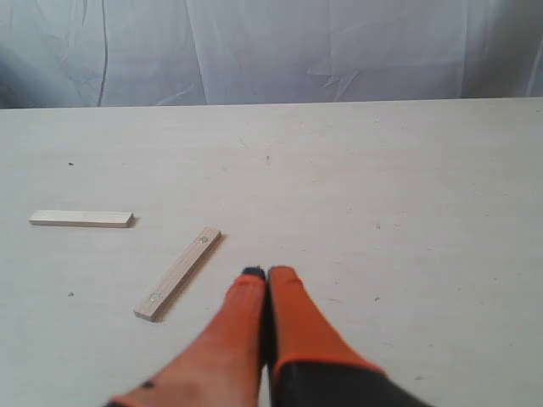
To bring the tool in line with the back plain stick at x=81, y=219, nudge it left.
